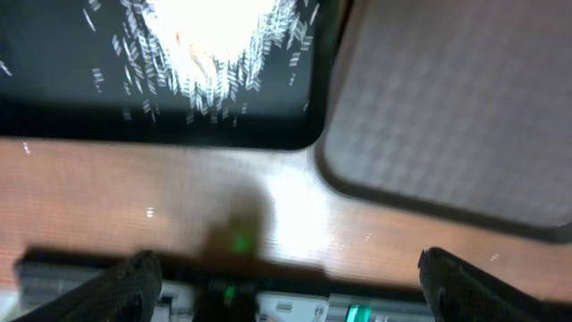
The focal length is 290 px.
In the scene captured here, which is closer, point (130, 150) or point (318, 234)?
point (130, 150)

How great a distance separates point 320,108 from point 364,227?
0.130 metres

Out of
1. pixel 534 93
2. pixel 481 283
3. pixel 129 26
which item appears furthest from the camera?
pixel 534 93

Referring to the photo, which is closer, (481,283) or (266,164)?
(481,283)

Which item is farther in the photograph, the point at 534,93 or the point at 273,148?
the point at 534,93

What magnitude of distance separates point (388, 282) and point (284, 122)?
8.09 inches

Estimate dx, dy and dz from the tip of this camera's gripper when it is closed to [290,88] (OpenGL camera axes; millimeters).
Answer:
(2, 91, -134)

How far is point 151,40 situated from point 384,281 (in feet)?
1.022

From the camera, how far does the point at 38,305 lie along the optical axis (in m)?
0.280

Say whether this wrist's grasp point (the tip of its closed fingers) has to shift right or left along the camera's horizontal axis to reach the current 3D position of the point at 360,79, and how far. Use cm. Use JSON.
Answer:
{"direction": "right", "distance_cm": 5.8}

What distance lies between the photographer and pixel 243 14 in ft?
0.676

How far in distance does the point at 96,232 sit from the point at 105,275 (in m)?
0.248

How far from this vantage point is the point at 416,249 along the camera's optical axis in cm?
29.3

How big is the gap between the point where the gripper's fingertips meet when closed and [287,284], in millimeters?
217

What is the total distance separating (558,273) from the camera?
0.308 metres

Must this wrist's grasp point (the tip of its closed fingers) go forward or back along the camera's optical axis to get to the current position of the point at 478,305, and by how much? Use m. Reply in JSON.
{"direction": "back", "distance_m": 0.032}

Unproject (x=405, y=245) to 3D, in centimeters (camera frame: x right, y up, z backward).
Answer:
(11.8, -8.4, -29.1)

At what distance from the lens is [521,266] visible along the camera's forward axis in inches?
11.97

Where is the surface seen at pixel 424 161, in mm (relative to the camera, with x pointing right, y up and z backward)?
(120, 0, -256)

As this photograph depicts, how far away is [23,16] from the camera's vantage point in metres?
0.206

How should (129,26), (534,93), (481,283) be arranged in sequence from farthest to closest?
(534,93), (129,26), (481,283)

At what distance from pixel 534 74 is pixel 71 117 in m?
0.374

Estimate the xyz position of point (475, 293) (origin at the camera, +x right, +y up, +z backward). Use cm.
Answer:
(4.2, -3.0, -6.5)

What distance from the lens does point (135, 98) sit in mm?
229

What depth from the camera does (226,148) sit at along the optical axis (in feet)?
0.669

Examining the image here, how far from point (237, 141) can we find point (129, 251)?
0.174 metres

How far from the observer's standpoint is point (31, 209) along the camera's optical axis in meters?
0.266
